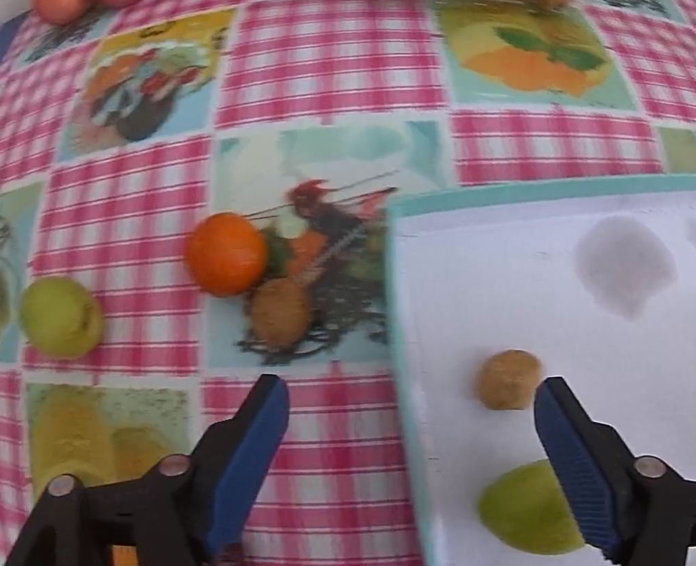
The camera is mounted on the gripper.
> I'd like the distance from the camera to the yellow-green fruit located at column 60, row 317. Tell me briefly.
Somewhere near 15.9 cm.
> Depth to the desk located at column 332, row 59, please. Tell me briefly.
21.5 cm from the camera.
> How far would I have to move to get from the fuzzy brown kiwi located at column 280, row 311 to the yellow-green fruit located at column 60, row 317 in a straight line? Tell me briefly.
Approximately 10.6 cm.
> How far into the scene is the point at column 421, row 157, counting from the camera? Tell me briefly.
It's about 19.6 cm away.
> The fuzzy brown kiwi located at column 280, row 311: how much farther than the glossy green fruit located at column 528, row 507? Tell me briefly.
By about 4.2 cm.
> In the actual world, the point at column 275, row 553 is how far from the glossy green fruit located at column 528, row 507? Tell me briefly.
Close to 10.7 cm.
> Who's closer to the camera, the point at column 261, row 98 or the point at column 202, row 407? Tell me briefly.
Pretty sure it's the point at column 202, row 407.
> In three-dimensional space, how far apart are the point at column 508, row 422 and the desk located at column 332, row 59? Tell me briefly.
20.8 cm or so.
